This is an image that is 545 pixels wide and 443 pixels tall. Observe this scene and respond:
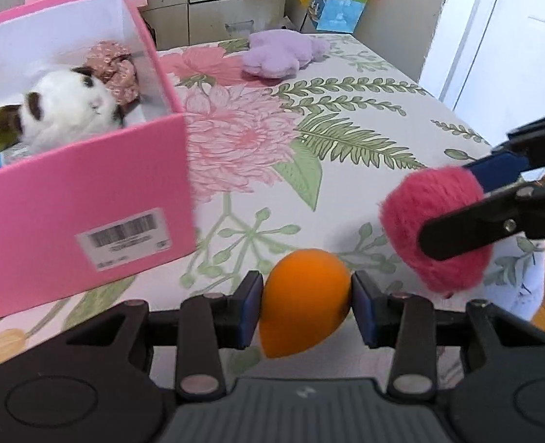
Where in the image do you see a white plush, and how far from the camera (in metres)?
(66, 109), 0.207 metres

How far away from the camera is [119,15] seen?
326 millimetres

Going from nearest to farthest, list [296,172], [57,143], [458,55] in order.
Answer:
[57,143], [296,172], [458,55]

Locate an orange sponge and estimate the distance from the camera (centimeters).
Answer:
(303, 301), 14.6 centimeters

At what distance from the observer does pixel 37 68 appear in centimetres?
32.4

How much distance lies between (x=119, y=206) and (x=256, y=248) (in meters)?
0.103

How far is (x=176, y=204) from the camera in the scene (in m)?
0.194

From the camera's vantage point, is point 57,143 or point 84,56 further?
point 84,56

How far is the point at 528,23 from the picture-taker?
619mm

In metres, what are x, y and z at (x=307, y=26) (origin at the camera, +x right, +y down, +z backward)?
(0.100, -0.614, -1.022)

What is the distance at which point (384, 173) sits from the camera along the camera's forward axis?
30.6 cm

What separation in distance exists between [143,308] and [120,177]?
8.5 centimetres

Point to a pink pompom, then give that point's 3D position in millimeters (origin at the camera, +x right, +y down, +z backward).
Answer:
(411, 216), at (62, -2, -155)

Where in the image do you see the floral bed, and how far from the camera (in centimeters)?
[348, 128], 34.3 centimeters

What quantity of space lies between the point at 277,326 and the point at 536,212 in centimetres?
11.2

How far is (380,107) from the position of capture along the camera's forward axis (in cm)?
37.4

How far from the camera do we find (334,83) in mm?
396

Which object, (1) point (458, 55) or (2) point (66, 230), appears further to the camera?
(1) point (458, 55)

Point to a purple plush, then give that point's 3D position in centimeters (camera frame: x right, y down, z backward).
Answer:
(282, 53), at (0.9, -18.3, -36.7)

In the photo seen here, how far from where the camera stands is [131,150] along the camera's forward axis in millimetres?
152

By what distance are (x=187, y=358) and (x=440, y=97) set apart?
0.848 meters

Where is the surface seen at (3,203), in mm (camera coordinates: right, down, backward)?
(-125, -6, -134)

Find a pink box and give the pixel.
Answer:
(56, 225)
